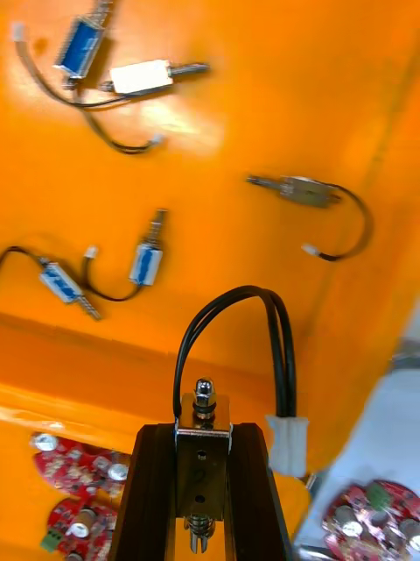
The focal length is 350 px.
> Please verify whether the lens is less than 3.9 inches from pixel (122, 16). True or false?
False
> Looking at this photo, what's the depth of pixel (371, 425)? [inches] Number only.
10.9
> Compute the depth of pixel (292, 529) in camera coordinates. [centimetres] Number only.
23.0
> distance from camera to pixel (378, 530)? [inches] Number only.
12.0
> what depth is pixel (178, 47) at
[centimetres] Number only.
19.8
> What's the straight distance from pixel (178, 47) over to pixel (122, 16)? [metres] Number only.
0.035
